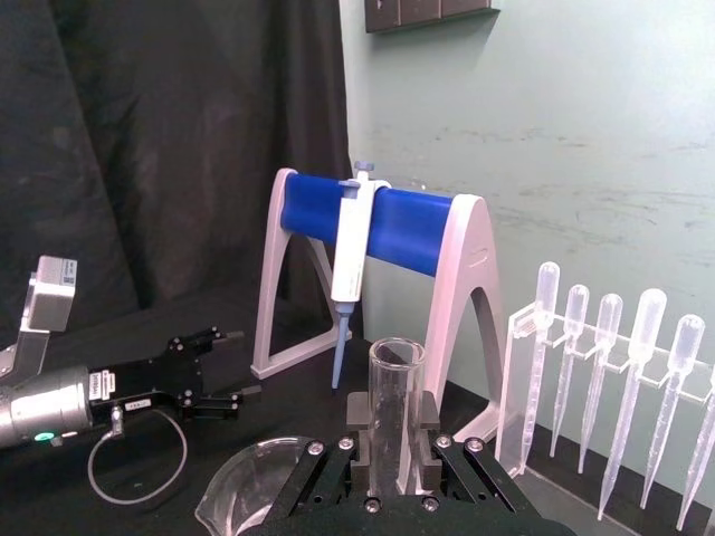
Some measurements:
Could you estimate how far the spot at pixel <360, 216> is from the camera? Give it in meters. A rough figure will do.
0.42 metres

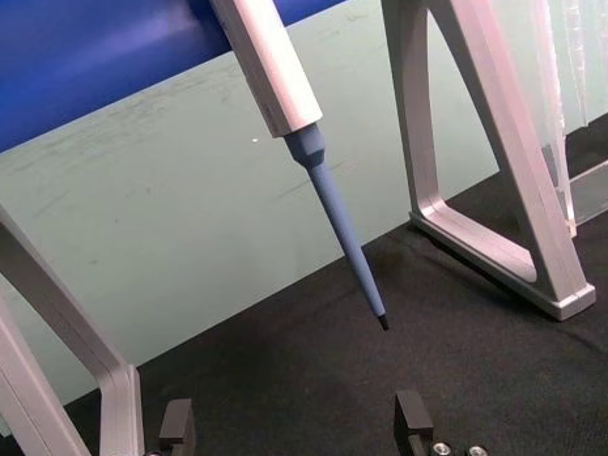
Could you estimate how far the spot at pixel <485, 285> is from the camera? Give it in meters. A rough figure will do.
0.35 metres

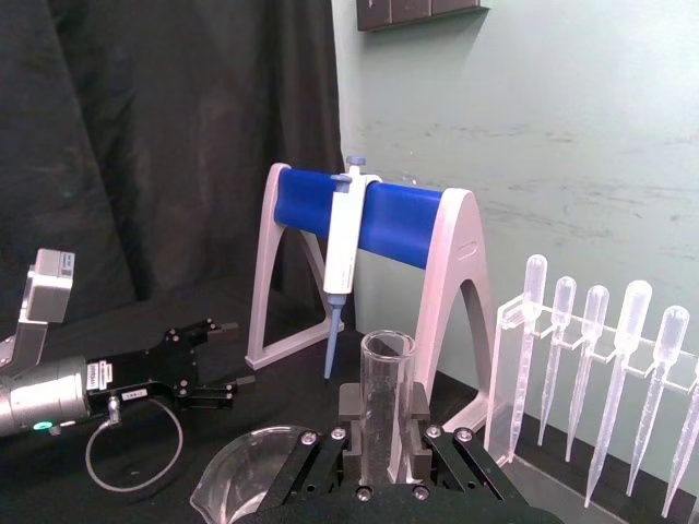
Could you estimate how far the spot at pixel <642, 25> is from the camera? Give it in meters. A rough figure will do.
0.54 metres

